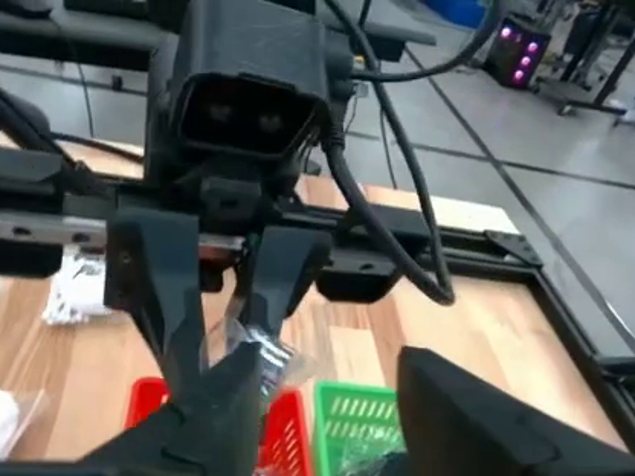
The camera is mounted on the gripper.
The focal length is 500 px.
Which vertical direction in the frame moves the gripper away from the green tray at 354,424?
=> up
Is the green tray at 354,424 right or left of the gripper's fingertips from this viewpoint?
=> right
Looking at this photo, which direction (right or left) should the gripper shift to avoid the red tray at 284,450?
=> right
